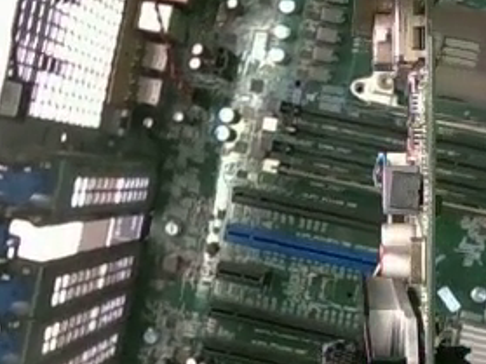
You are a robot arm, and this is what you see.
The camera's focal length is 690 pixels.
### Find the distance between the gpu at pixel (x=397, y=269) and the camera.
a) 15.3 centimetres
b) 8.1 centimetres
a

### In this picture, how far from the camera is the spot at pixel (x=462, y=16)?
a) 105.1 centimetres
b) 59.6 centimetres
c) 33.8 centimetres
c

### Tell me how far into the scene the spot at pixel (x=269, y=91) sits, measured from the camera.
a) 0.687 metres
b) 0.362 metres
b

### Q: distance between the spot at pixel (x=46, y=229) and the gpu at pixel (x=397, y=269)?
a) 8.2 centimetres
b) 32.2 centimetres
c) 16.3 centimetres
c

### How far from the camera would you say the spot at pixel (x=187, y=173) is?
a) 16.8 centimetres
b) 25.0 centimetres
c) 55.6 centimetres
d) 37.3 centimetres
d

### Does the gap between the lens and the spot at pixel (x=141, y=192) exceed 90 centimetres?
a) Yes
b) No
b

